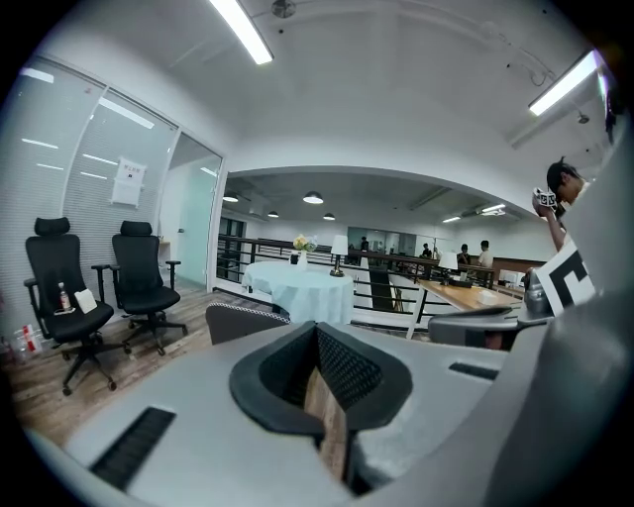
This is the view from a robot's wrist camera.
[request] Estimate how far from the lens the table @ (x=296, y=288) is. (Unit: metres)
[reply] around 0.935 metres
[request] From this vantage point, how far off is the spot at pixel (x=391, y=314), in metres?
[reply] around 2.019 metres
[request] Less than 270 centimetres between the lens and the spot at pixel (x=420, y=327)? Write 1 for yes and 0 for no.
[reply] 1
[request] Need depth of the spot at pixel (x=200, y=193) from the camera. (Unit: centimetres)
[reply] around 214.4 centimetres
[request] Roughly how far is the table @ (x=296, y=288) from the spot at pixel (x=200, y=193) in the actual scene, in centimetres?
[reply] around 256.7 centimetres
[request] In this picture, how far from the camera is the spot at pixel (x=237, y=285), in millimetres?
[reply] around 2539 millimetres
